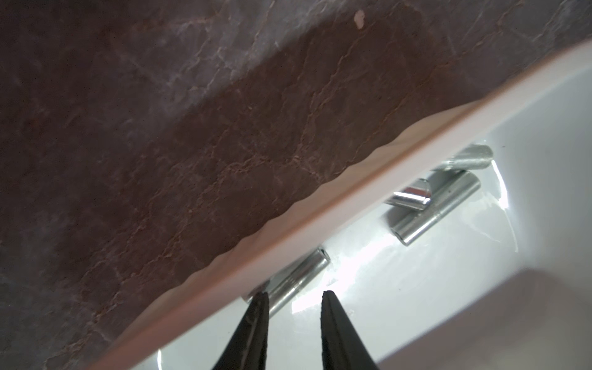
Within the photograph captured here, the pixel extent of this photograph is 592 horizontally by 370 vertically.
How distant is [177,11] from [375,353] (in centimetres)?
20.2

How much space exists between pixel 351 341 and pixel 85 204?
0.450 feet

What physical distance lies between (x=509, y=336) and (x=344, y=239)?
0.371ft

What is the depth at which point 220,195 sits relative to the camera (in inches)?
4.34

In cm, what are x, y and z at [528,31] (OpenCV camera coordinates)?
(11.8, -7.3, 10.6)

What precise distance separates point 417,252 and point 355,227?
0.039m

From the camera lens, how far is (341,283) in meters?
0.119

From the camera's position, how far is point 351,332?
2.78 inches

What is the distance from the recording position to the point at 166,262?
114mm

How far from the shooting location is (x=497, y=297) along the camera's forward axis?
0.126 m

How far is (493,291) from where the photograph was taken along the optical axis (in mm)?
126

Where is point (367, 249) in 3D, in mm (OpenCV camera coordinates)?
(39, 34, 117)

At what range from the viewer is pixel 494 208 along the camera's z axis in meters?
0.117

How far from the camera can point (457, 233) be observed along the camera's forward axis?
118mm

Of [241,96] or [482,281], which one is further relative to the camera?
[482,281]

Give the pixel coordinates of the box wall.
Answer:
(321, 205)
